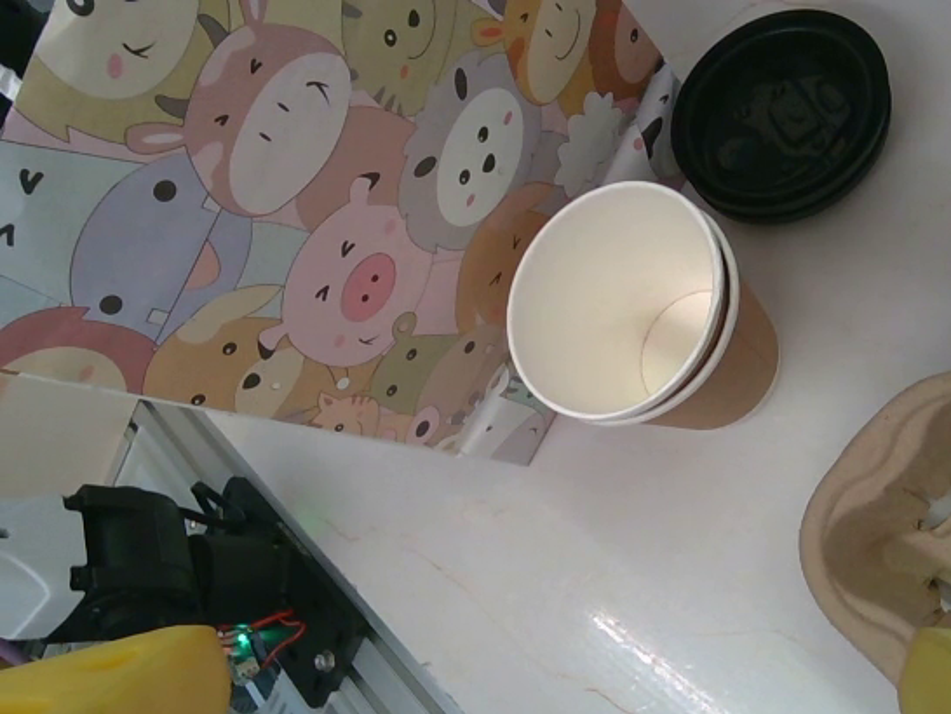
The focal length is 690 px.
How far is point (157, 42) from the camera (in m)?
0.16
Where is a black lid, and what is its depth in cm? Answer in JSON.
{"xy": [784, 108], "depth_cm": 30.7}
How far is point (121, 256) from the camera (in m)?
0.18
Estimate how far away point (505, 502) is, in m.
0.39
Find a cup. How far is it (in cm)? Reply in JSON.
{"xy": [629, 305], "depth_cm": 31.2}
